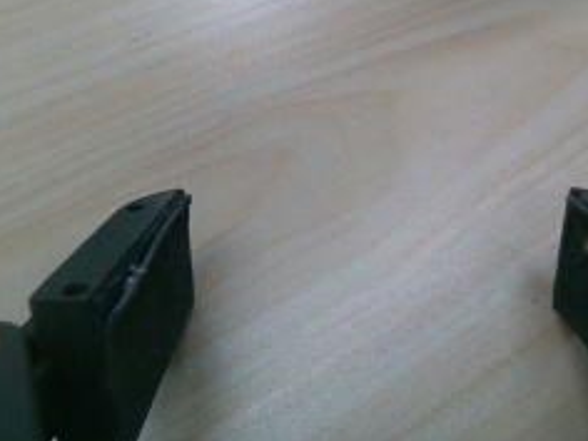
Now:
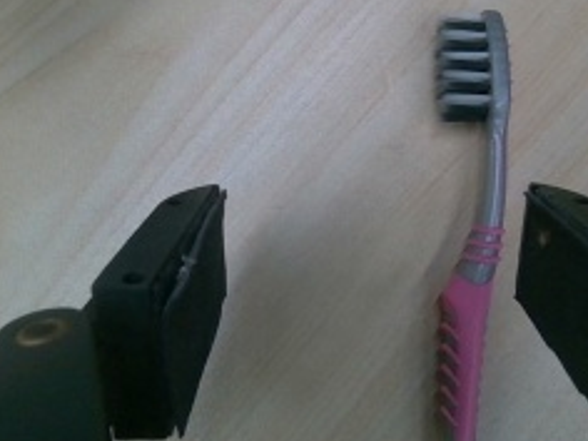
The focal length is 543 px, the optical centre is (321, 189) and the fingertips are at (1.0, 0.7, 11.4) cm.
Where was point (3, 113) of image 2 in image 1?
[420, 60]
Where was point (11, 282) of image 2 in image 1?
[398, 209]
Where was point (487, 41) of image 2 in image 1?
out of view
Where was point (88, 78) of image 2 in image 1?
[509, 53]
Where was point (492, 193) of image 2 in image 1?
out of view
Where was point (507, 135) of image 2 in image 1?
out of view
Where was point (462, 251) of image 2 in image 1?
out of view
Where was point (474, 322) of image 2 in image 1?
out of view
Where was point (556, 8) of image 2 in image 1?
out of view
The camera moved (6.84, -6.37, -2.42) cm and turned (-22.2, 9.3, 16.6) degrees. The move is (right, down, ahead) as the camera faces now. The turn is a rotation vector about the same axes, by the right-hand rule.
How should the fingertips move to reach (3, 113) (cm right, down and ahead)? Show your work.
Match in image 1: (420, 60)
Lens distortion: small
Corrected for the turn = (420, 60) rotated by (22.2, -9.3, -16.6) degrees = (259, -209)
Disparity in y = -209 - 113 = -322 px
Pixels from centre = -209 - 189 = -398 px
Depth = (focal length * move down - pixels from centre * move ahead) / disparity = (543 * (-6.37) - (-398) * (-2.42)) / (-322) = (-3458.91 - 963.16) / (-322) = -4422.07 / (-322) = 13.7 cm
Right of the camera = (x - centre x) * depth / focal length = (3 - 321) * 13.7 / 543 = -8.0 cm
Down from the camera = (y - centre y) * depth / focal length = (113 - 189) * 13.7 / 543 = -1.9 cm
Offset = (right, down, depth) - fingertips = (-8.0, -1.9, 13.7) - (1.0, 0.7, 11.4) = (-9.0, -2.6, 2.3) cm
Would closing now pinch that exact spot? no
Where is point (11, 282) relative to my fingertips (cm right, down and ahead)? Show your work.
Match in image 1: (398, 209)
Lens distortion: small
Corrected for the turn = (398, 209) rotated by (22.2, -9.3, -16.6) degrees = (282, -18)
Disparity in y = -18 - 282 = -300 px
Pixels from centre = -18 - 189 = -207 px
Depth = (focal length * move down - pixels from centre * move ahead) / disparity = (543 * (-6.37) - (-207) * (-2.42)) / (-300) = (-3458.91 - 500.94) / (-300) = -3959.85 / (-300) = 13.2 cm
Right of the camera = (x - centre x) * depth / focal length = (11 - 321) * 13.2 / 543 = -7.5 cm
Down from the camera = (y - centre y) * depth / focal length = (282 - 189) * 13.2 / 543 = 2.3 cm
Offset = (right, down, depth) - fingertips = (-7.5, 2.3, 13.2) - (1.0, 0.7, 11.4) = (-8.5, 1.6, 1.8) cm
Would closing now pinch that exact spot? no
